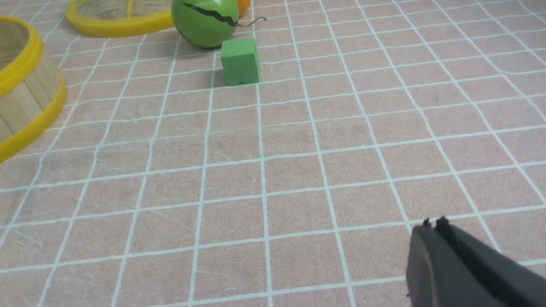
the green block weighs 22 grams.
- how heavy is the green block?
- 22 grams
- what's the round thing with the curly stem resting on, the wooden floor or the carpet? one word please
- tiles
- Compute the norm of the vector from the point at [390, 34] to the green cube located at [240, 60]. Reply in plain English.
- Somewhere around 19.0 cm.
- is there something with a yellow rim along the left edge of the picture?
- yes, a container with a yellow rim is partly in view on the left.
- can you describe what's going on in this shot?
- the camera is looking down at a pinkish tiled surface with pale grout lines. a small green block and a round green object sit near the top, with yellow-rimmed items at the top left. a dark gripper pokes in at the bottom right and isn't holding anything that can be seen.
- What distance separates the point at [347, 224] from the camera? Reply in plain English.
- It's roughly 26.9 cm from the lens.
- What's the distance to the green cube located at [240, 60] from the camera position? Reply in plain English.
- Looks like 38.9 cm.
